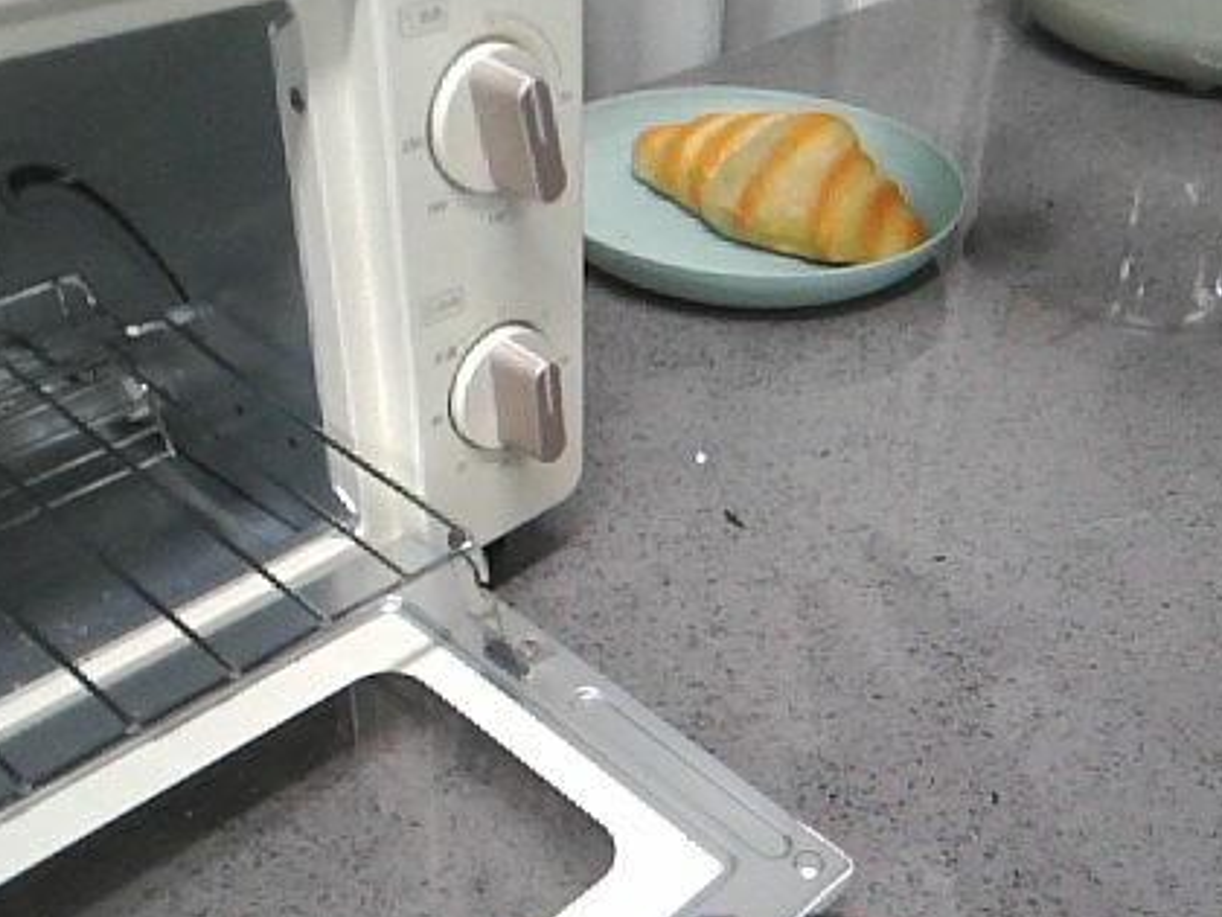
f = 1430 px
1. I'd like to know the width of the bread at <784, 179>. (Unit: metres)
0.063 metres
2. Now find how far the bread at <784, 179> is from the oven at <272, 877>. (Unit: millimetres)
387 millimetres
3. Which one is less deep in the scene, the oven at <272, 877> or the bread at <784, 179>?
the oven
